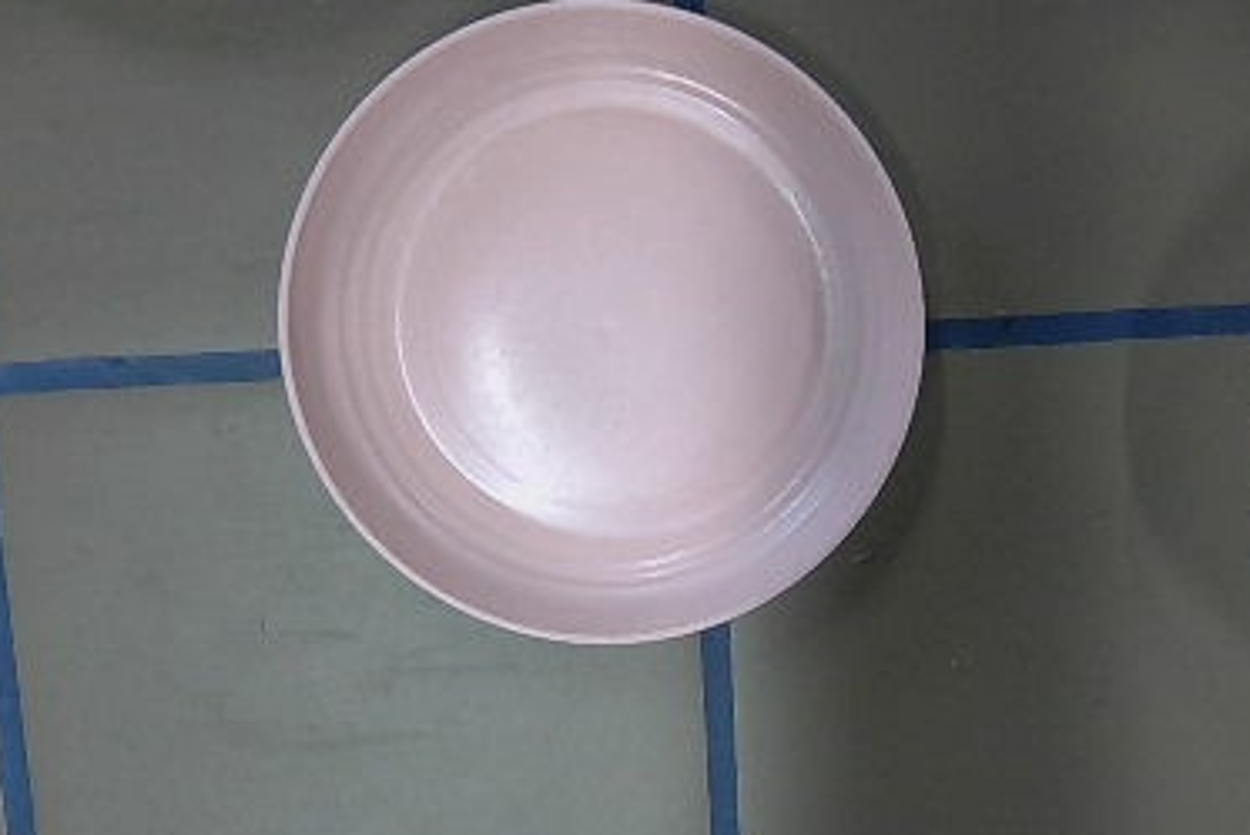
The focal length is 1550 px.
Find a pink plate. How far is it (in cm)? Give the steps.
Position in the image: (601, 316)
Opposite edges: (373, 92), (833, 552)
Apparent size = √((833 - 373)² + (552 - 92)²) = 651 px
Physical size ≈ 20.9 cm
Distance = focal length · physical size / apparent size = 1550 · 20.9 / 651 = 49.8 cm
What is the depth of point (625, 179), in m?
0.500
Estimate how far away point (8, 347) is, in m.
0.510
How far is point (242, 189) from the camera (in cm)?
50.1
